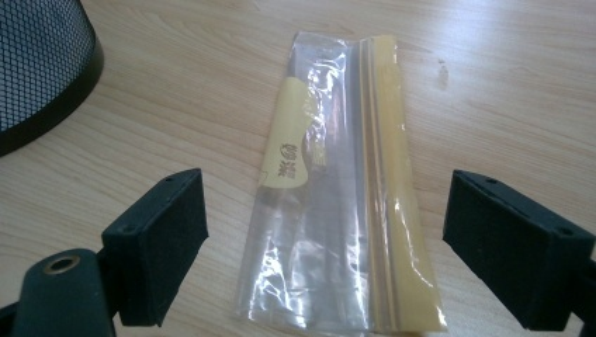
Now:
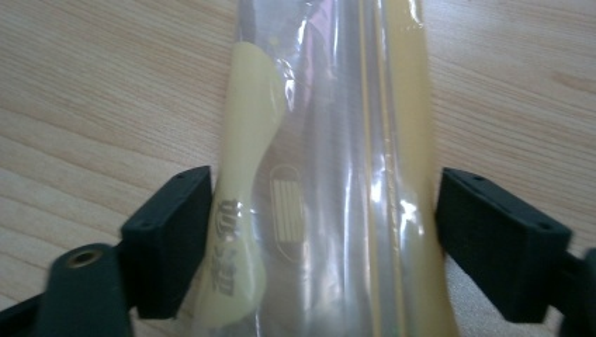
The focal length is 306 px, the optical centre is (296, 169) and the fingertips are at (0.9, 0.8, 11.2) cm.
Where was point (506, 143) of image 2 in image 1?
[448, 137]
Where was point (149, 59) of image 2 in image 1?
[233, 82]
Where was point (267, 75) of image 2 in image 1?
[301, 92]
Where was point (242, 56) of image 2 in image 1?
[287, 82]
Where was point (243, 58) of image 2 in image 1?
[288, 83]
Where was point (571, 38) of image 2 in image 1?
[478, 82]
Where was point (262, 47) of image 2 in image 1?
[301, 80]
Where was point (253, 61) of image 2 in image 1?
[293, 84]
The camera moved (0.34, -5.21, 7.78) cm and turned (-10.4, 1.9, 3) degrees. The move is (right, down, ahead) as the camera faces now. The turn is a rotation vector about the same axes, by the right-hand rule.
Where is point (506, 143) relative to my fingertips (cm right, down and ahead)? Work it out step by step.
Match in image 1: (448, 137)
Lens distortion: small
Without the rotation = (448, 137) rotated by (10.4, -1.9, -3) degrees = (438, 72)
Shift in y = 72 - 143 = -71 px
Pixels from centre = 72 - 169 = -97 px
Depth = (focal length * move down - pixels from centre * move ahead) / shift = (306 * (-5.21) - (-97) * 7.78) / (-71) = (-1594.26 - (-754.66)) / (-71) = -839.6 / (-71) = 11.8 cm
Right of the camera = (x - centre x) * depth / focal length = (506 - 296) * 11.8 / 306 = 8.1 cm
Down from the camera = (y - centre y) * depth / focal length = (143 - 169) * 11.8 / 306 = -1.0 cm
Offset = (right, down, depth) - fingertips = (8.1, -1.0, 11.8) - (0.9, 0.8, 11.2) = (7.2, -1.8, 0.6) cm
Between the fingers? no
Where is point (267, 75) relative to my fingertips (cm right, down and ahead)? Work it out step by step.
Match in image 1: (301, 92)
Lens distortion: small
Without the rotation = (301, 92) rotated by (10.4, -1.9, -3) degrees = (285, 29)
Shift in y = 29 - 75 = -46 px
Pixels from centre = 29 - 169 = -140 px
Depth = (focal length * move down - pixels from centre * move ahead) / shift = (306 * (-5.21) - (-140) * 7.78) / (-46) = (-1594.26 - (-1089.2)) / (-46) = -505.06 / (-46) = 11.0 cm
Right of the camera = (x - centre x) * depth / focal length = (267 - 296) * 11.0 / 306 = -1.0 cm
Down from the camera = (y - centre y) * depth / focal length = (75 - 169) * 11.0 / 306 = -3.4 cm
Offset = (right, down, depth) - fingertips = (-1.0, -3.4, 11.0) - (0.9, 0.8, 11.2) = (-1.9, -4.2, -0.2) cm
Between the fingers? no
